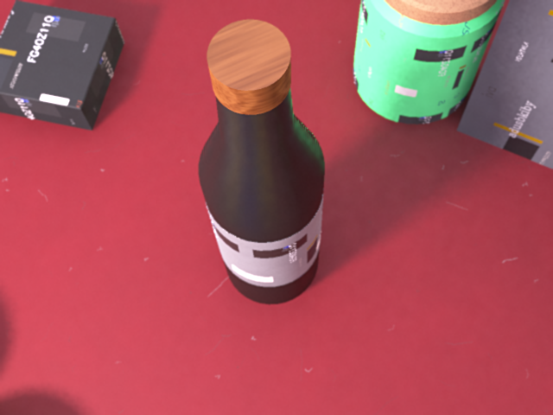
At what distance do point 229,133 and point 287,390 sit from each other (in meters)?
0.207

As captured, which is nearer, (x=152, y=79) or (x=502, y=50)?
(x=502, y=50)

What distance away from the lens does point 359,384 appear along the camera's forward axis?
448 millimetres

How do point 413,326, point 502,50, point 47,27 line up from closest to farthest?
point 502,50 → point 413,326 → point 47,27

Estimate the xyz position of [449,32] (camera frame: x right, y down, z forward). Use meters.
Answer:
(0.096, -0.097, 0.414)

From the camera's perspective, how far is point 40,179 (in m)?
0.506

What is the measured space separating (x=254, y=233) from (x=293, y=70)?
0.705 feet

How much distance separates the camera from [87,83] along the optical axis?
49.7 cm

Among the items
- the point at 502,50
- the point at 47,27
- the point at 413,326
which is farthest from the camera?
the point at 47,27

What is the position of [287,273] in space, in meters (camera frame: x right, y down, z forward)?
(0.006, 0.037, 0.414)

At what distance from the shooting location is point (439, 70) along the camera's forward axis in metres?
0.446

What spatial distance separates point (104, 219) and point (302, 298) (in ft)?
0.466

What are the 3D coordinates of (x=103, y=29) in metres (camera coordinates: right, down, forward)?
(-0.119, -0.122, 0.514)

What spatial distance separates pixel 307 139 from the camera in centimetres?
33.0

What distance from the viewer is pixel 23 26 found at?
0.517m

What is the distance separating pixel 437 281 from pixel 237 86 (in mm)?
255

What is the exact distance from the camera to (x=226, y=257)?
415 millimetres

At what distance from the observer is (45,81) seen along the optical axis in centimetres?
49.9

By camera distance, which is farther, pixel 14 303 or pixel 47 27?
pixel 47 27

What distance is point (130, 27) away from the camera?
0.551m

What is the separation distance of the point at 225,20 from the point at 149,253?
0.187 meters

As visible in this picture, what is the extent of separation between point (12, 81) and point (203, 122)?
13.0cm

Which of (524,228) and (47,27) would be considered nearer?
(524,228)
